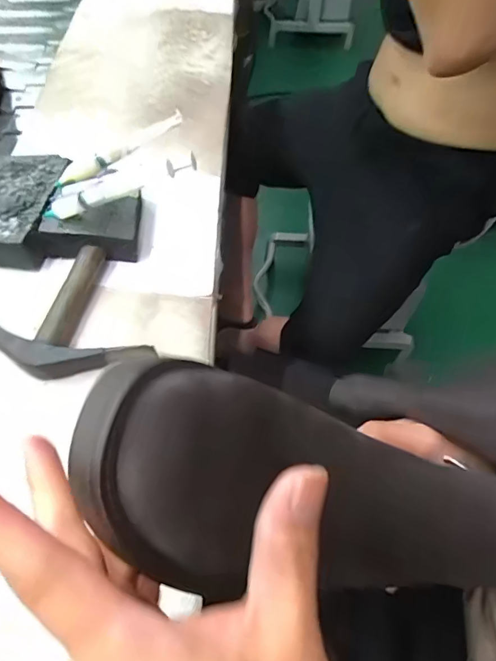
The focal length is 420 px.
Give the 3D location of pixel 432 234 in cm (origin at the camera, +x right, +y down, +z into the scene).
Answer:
(30.0, -15.3, 72.3)

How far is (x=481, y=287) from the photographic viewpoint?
1592 millimetres

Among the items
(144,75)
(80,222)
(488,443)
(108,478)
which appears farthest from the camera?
(144,75)

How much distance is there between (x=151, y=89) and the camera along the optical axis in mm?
576

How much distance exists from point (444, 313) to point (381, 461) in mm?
1607

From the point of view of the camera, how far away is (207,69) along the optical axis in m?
0.63

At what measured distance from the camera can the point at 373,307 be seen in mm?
851

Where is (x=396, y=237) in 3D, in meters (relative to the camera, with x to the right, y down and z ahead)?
(0.244, -0.151, 0.730)

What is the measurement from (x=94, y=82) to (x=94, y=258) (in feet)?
1.06

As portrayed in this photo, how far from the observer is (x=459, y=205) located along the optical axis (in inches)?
27.87

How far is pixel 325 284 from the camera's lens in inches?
33.18

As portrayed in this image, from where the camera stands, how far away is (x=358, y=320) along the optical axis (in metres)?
0.88

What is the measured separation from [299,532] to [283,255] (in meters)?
1.30

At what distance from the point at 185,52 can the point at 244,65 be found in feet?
3.09

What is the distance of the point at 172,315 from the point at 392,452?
0.24m

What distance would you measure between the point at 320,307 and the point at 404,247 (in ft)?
0.66

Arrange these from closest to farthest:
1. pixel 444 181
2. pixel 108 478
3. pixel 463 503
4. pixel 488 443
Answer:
pixel 108 478 < pixel 463 503 < pixel 488 443 < pixel 444 181

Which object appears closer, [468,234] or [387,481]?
[387,481]

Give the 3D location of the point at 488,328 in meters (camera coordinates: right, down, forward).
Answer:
(0.903, 0.002, 1.657)

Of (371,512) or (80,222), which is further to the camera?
(80,222)

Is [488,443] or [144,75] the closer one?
[488,443]

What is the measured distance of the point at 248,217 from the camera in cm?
109.2

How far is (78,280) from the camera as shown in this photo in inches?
14.93
